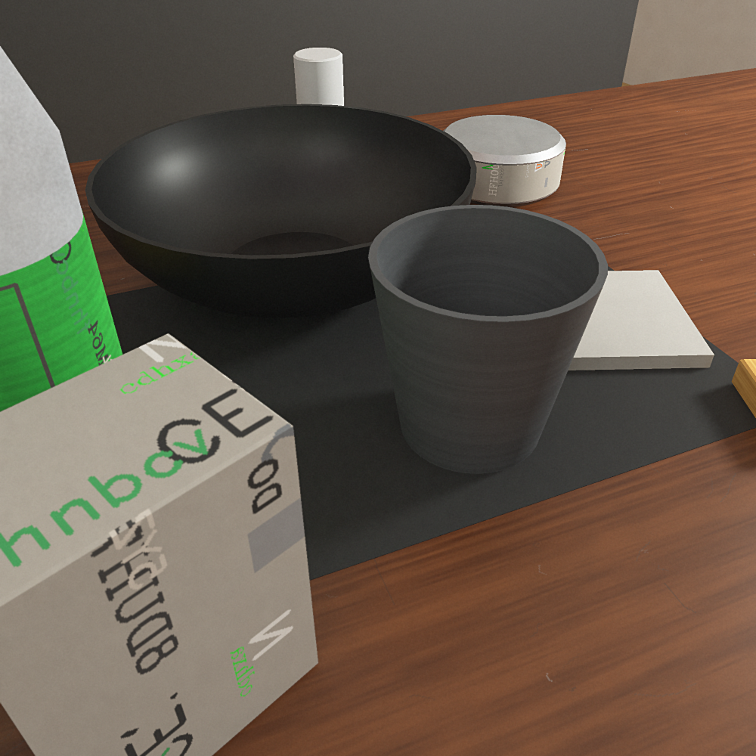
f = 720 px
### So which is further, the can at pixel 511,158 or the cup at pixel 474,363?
The can.

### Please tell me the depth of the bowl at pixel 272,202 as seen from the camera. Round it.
45cm.

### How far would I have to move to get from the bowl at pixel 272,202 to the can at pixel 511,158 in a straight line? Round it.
15cm.

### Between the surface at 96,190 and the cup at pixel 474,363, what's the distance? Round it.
23cm.

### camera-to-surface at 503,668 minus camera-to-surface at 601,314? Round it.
-14cm.

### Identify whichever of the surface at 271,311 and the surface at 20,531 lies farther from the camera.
The surface at 271,311.

